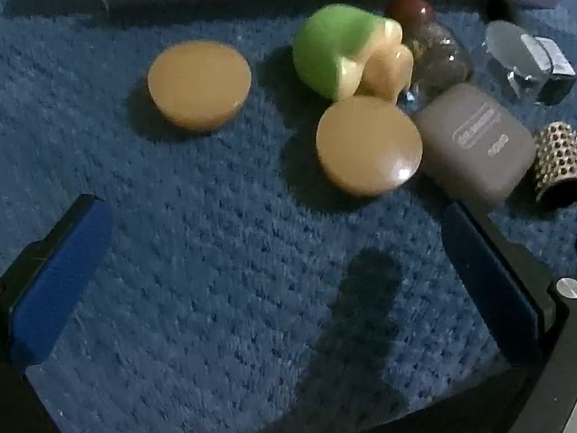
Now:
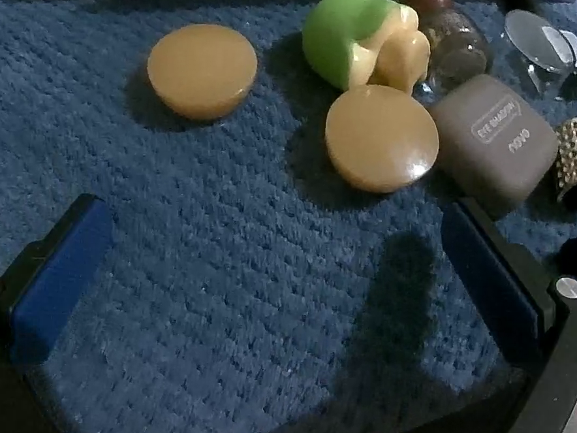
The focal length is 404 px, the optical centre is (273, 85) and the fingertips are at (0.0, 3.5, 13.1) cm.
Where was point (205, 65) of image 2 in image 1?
[202, 79]
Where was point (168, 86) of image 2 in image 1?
[167, 100]
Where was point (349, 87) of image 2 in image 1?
[338, 98]
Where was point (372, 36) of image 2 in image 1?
[359, 51]
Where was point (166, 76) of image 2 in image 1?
[165, 90]
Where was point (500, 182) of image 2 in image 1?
[480, 185]
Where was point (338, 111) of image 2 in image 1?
[328, 121]
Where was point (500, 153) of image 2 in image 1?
[480, 157]
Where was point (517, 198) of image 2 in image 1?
[497, 199]
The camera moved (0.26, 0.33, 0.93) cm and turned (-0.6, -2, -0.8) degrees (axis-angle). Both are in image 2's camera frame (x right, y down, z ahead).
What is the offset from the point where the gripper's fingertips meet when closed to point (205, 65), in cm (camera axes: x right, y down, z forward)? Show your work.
Same point in image 1: (202, 79)
Lens distortion: too large to triangulate
Depth ≈ 13.5 cm
Right of the camera = (x − centre x) × depth / focal length = (205 − 273) × 13.5 / 404 = -2.3 cm
Down from the camera = (y − centre y) × depth / focal length = (65 − 85) × 13.5 / 404 = -0.7 cm
From the fingertips = (right, down, depth) − fingertips = (-2.3, -0.7, 13.5) − (0.0, 3.5, 13.1) = (-2.3, -4.2, 0.4) cm
Is that point where the fingertips would close? no
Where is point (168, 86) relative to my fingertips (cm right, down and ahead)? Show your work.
Same point in image 1: (167, 100)
Lens distortion: small
Corrected for the turn = (167, 100) rotated by (0.6, 2, 0.8) degrees = (182, 94)
Shift in x = 182 − 168 = 14 px
Pixels from centre = 182 − 273 = -91 px
Depth = (focal length × move right − pixels from centre × move ahead) / shift = (404 × 0.26 − (-91) × 0.93) / 14 = (105.04 − (-84.63)) / 14 = 189.67 / 14 = 13.5 cm
Right of the camera = (x − centre x) × depth / focal length = (168 − 273) × 13.5 / 404 = -3.5 cm
Down from the camera = (y − centre y) × depth / focal length = (86 − 85) × 13.5 / 404 = 0.0 cm
From the fingertips = (right, down, depth) − fingertips = (-3.5, 0.0, 13.5) − (0.0, 3.5, 13.1) = (-3.5, -3.5, 0.4) cm
Is that point where the fingertips would close? no
